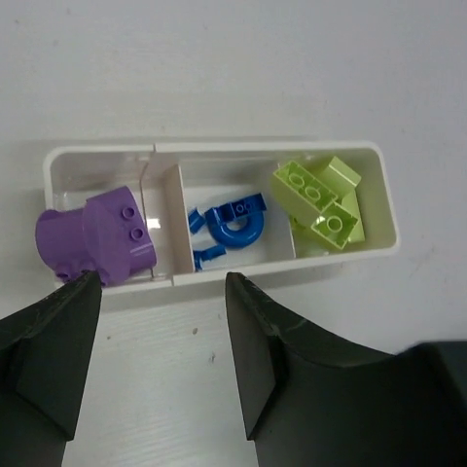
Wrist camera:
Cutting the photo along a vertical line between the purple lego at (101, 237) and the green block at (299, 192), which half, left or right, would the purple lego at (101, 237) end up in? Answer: left
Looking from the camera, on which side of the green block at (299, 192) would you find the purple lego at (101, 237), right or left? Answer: left
